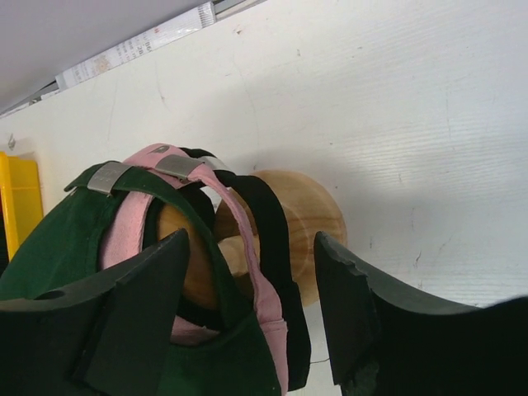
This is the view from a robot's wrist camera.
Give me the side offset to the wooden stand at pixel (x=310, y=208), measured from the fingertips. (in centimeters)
5.3 centimeters right

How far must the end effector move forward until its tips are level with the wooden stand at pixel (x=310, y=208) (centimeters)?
Approx. 12.4 centimeters

